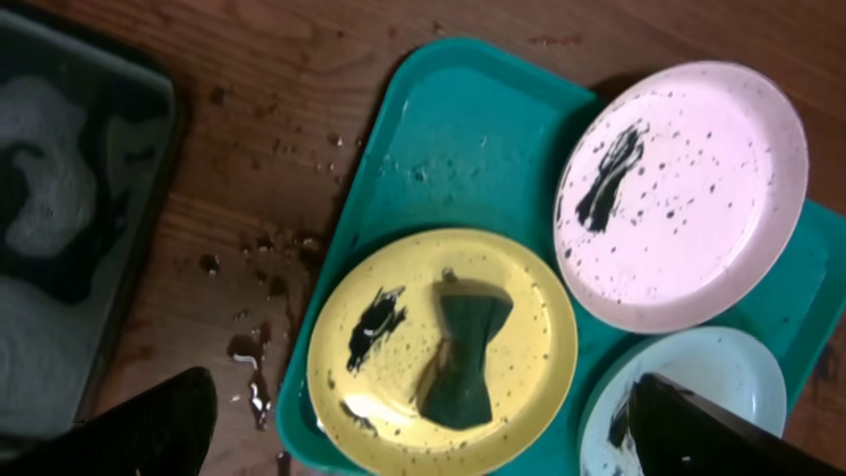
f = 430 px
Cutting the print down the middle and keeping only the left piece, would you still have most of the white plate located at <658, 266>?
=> No.
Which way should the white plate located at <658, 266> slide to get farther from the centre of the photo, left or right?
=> Right.
